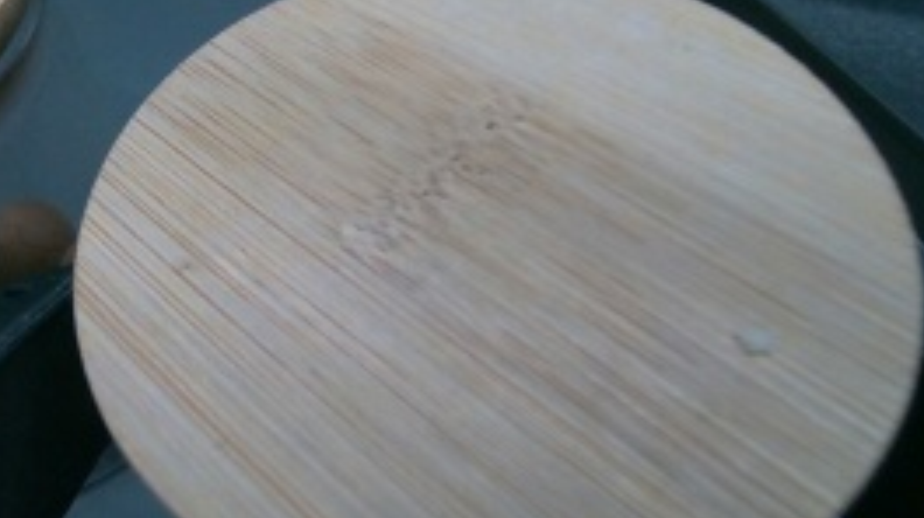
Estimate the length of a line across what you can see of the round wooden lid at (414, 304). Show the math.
Real size ~ 6.1 cm
Opposite edges: (78, 304), (922, 304)
Size in the image = 922 - 78 = 844 px
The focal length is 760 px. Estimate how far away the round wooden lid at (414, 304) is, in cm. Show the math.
Depth = focal length * real size / size in the image = 760 * 6.1 / 844 = 5.5 cm
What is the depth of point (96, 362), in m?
0.054
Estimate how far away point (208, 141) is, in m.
0.071
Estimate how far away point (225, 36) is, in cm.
8.0
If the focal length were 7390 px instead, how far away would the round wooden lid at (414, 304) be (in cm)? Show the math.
Depth = focal length * real size / size in the image = 7390 * 6.1 / 844 = 53.4 cm
